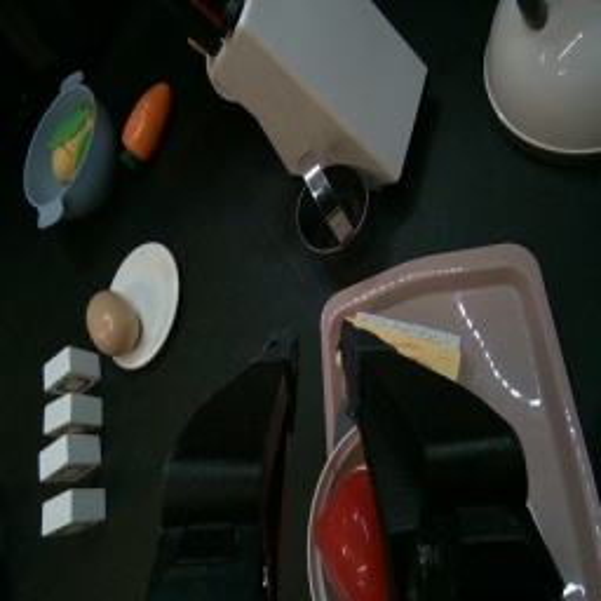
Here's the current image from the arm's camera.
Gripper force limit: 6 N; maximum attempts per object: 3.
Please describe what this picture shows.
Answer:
A black robotic gripper is positioned above a dark surface holding assorted kitchen items and toy food.
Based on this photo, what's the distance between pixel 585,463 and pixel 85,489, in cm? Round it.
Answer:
40
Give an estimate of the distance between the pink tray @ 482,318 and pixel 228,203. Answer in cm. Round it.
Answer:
25
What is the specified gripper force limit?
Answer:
6 N
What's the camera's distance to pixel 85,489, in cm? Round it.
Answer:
34
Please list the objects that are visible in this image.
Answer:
Tray, toy carrot, egg, white plate, blue bowl, white blocks, metal cup, knife block, kettle-like item, red object, yellow wedge, gripper
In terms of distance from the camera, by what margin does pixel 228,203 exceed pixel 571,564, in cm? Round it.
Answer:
18
